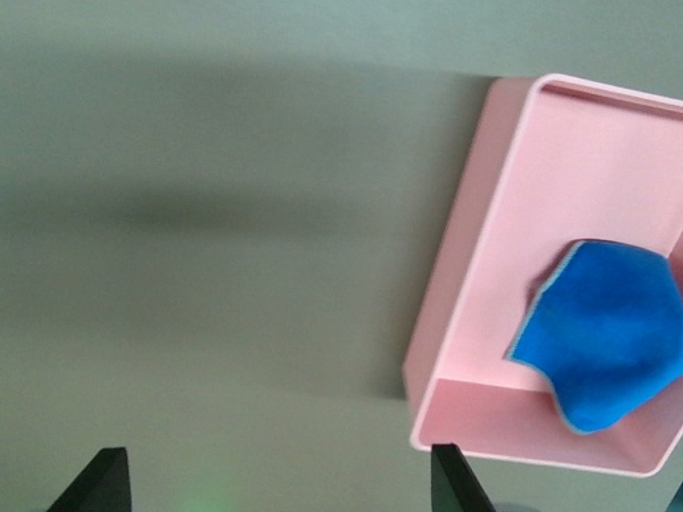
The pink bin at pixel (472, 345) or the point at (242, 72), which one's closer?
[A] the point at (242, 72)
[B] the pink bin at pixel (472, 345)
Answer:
A
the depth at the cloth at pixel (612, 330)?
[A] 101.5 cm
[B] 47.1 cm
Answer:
B
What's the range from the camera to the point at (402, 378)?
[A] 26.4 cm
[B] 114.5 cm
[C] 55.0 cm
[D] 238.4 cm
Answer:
C
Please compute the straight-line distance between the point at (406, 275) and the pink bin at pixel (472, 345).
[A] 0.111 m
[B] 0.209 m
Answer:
A
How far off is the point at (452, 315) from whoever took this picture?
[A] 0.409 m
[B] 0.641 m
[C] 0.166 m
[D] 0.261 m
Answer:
A
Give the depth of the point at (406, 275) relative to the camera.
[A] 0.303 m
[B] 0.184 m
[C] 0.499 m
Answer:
C
